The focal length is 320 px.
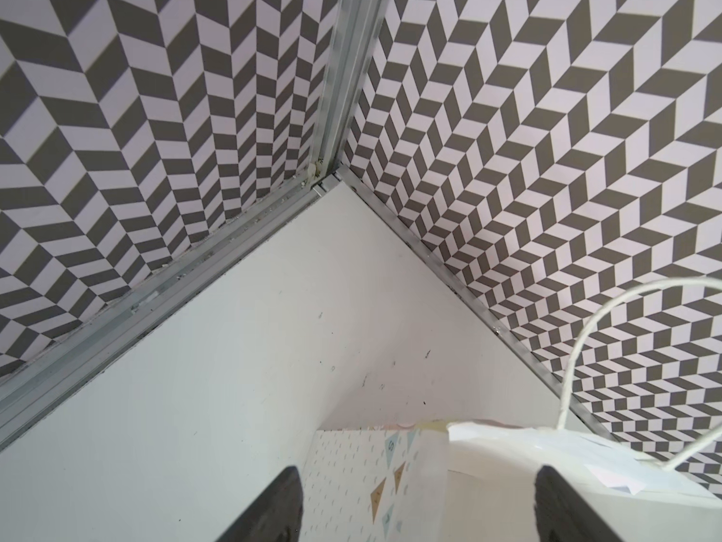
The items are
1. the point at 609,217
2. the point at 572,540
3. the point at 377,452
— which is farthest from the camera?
the point at 609,217

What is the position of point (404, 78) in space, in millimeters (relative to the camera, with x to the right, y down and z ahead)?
(51, -195, 361)

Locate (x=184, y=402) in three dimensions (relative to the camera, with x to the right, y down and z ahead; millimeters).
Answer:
(-170, 124, 336)

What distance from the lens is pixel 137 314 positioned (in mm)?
376

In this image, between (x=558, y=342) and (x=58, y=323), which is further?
(x=558, y=342)

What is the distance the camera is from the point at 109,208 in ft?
0.981

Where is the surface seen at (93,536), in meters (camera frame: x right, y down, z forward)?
(-0.218, 0.205, 0.284)

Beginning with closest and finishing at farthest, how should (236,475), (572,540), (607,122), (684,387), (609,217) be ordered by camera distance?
(572,540) < (607,122) < (609,217) < (236,475) < (684,387)

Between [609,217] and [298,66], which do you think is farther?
[298,66]

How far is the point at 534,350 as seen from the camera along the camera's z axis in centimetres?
48.2

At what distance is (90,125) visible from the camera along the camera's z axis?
9.51 inches

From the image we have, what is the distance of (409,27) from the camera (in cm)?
32.5

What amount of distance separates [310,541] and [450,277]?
1.193 feet

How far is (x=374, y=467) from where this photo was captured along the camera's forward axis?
0.171 meters

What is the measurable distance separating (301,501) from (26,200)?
0.272 metres

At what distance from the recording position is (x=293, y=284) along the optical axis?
1.356 ft

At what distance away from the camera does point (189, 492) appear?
309 mm

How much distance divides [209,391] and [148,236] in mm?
159

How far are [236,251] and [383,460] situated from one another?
0.320 meters

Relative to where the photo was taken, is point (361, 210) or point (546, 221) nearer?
point (546, 221)

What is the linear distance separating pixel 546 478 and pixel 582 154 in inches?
11.93

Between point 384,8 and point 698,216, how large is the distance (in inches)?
13.30

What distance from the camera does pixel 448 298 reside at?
0.472m
